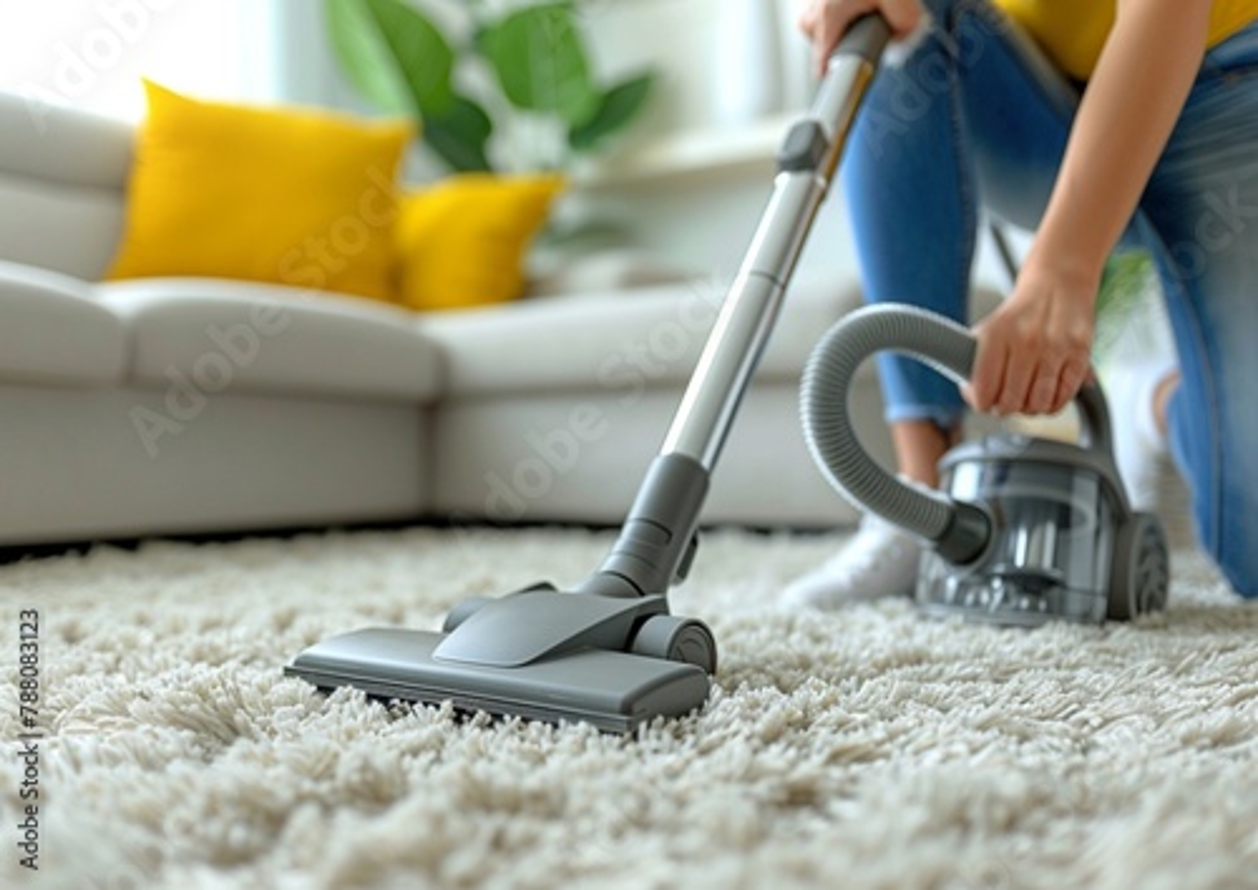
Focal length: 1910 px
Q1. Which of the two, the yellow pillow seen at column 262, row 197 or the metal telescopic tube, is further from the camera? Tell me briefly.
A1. That would be the yellow pillow.

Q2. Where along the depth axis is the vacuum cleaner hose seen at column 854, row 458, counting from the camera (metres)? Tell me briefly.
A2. The camera is 1.84 meters from the vacuum cleaner hose seen at column 854, row 458.

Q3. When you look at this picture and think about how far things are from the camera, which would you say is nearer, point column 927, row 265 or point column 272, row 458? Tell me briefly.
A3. The closer one is point column 927, row 265.

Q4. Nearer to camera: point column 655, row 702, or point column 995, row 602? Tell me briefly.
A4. I'd say point column 655, row 702.

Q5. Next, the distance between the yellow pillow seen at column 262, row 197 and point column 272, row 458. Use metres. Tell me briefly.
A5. Roughly 0.57 meters in a straight line.

